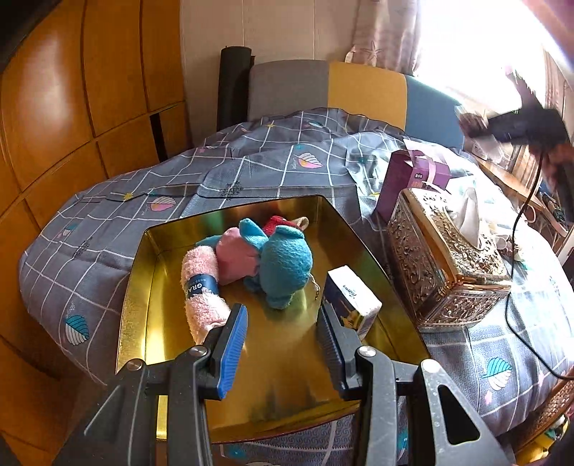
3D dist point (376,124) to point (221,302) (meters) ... 0.973
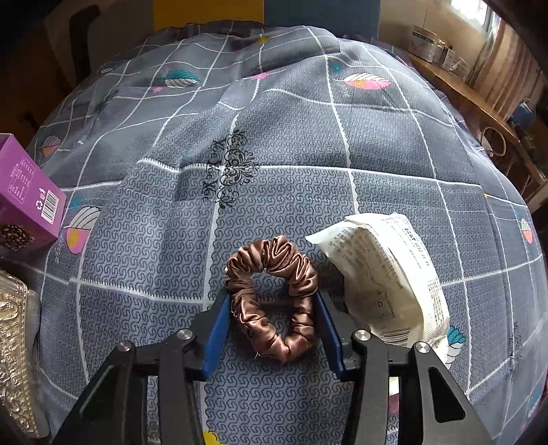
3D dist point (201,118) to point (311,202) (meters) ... 0.147
